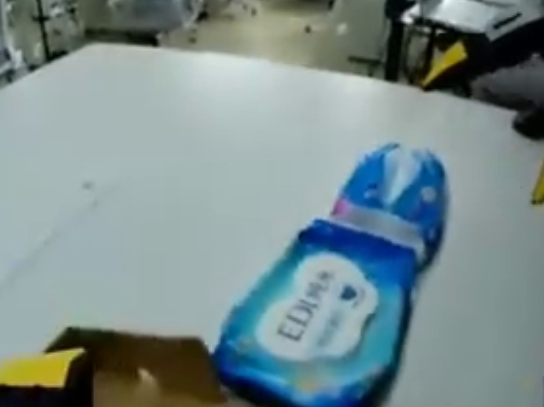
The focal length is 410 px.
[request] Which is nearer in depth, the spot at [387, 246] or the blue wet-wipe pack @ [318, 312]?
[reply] The nearer one is the blue wet-wipe pack @ [318, 312].
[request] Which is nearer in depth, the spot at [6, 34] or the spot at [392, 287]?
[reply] The nearer one is the spot at [392, 287].
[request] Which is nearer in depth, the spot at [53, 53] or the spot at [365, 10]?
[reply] The nearer one is the spot at [365, 10].
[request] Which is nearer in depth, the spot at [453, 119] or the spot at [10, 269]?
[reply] The nearer one is the spot at [10, 269].
